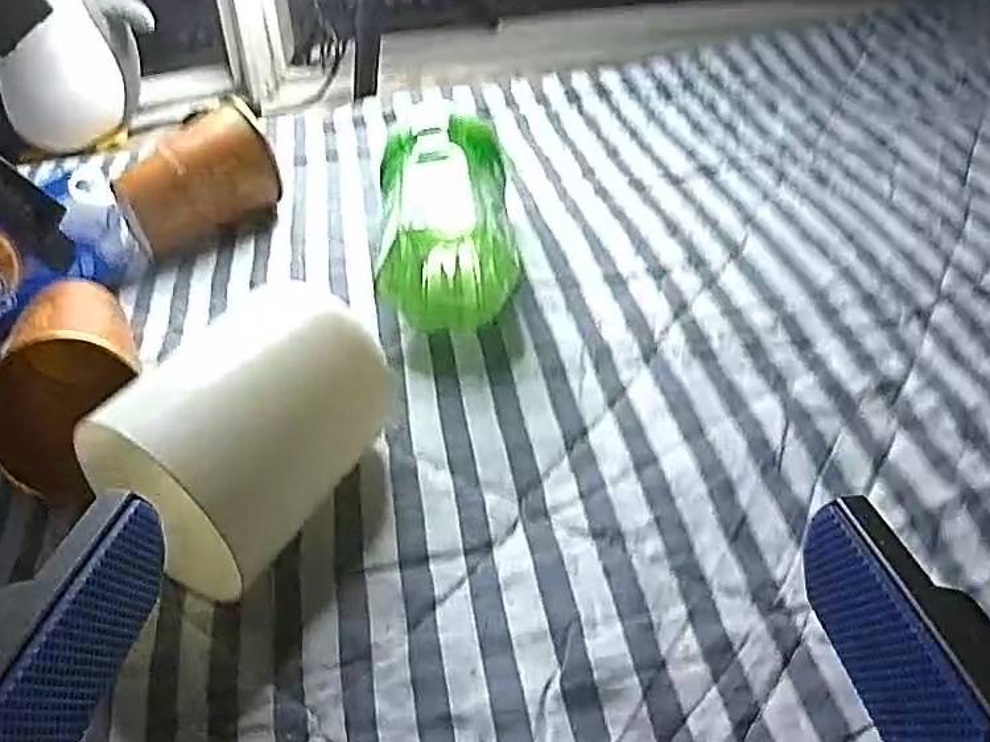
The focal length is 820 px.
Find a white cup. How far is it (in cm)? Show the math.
Pixel: (267, 404)
Endpoints: (178, 345), (317, 506)
Size in the image = sqrt((317 - 178)^2 + (506 - 345)^2) = 213 px
Real size: about 7.0 cm
Distance = focal length * real size / size in the image = 820 * 7.0 / 213 = 26.9 cm
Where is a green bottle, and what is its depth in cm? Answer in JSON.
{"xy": [444, 255], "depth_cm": 35.2}
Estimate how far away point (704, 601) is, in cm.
23.7
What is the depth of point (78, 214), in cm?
40.5
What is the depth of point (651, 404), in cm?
31.7
